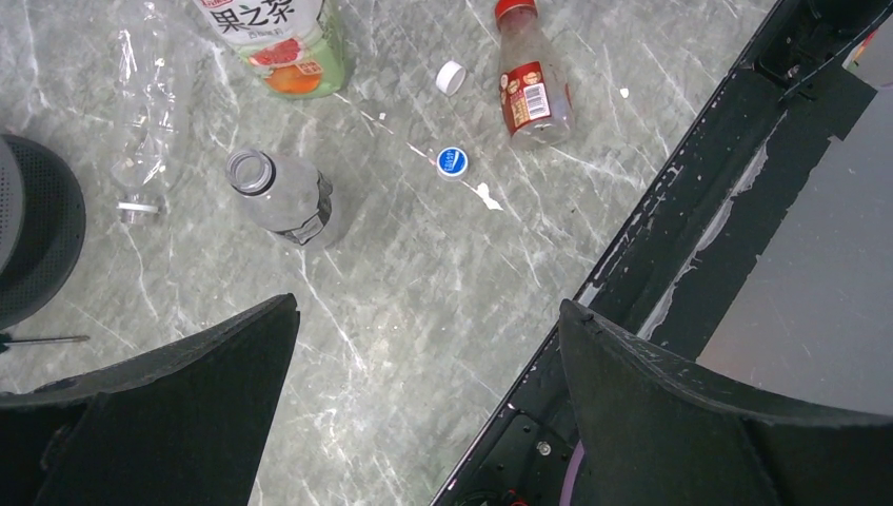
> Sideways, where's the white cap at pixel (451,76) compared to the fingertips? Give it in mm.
Roughly 8 mm right for the white cap at pixel (451,76).
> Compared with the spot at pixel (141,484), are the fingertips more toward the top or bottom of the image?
The fingertips are nearer the top of the image than the spot at pixel (141,484).
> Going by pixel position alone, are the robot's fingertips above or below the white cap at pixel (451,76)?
In the picture, the robot's fingertips are below the white cap at pixel (451,76).
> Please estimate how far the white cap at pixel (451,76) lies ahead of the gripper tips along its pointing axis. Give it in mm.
322 mm.
